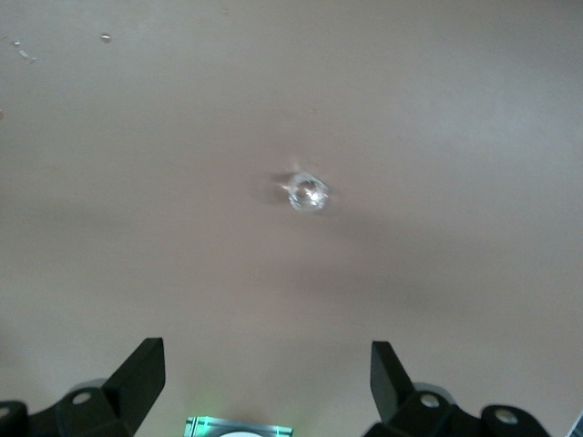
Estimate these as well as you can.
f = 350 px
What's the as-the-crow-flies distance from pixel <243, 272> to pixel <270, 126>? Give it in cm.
22.6
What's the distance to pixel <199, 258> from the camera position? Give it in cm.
53.8
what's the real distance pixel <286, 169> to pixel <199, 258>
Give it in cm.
18.9
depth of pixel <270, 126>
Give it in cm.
48.9
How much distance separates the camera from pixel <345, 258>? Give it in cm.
55.9
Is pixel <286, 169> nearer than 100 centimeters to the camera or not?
yes
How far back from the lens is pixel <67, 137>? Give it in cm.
47.0
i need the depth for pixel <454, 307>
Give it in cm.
60.6
